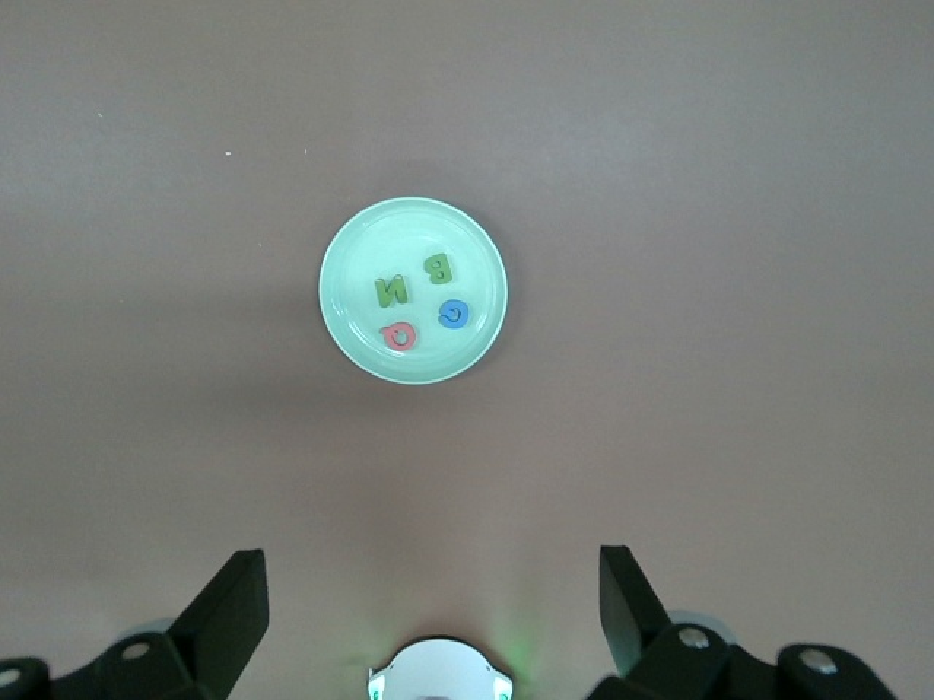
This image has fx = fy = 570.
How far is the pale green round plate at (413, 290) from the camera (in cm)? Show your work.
Physical size ≈ 19.8 cm
Edges: (413, 197), (413, 384)
Apparent size = 384 − 197 = 187 px
Depth = focal length × physical size ÷ apparent size = 570 × 19.8 ÷ 187 = 60.4 cm
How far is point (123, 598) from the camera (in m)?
0.721
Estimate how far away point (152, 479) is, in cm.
67.8
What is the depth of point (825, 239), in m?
0.600
